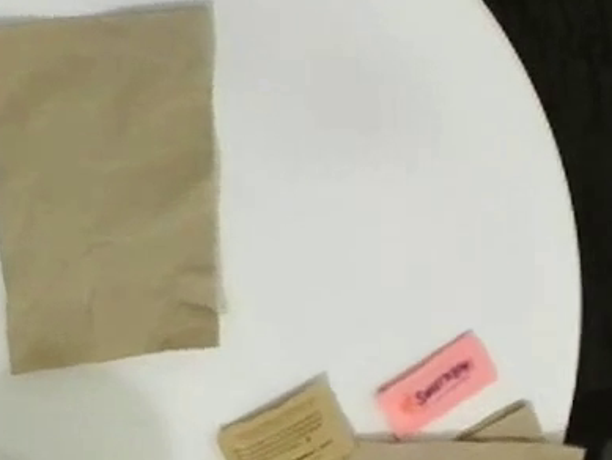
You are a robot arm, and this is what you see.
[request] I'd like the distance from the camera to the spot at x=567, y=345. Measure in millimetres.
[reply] That's 642 millimetres.
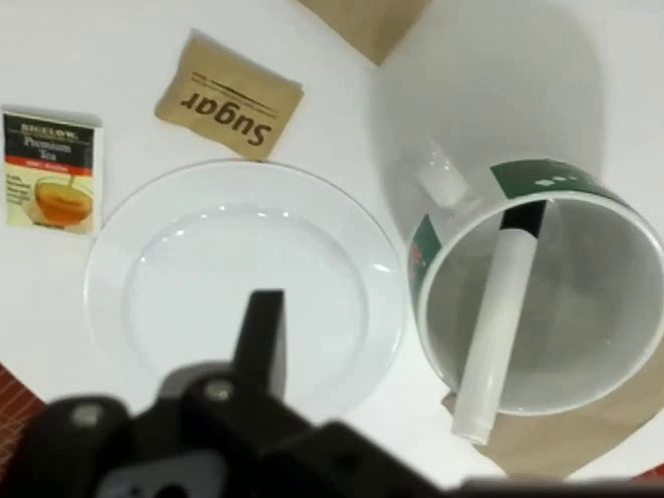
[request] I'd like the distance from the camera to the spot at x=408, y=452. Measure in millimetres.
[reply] That's 491 millimetres.
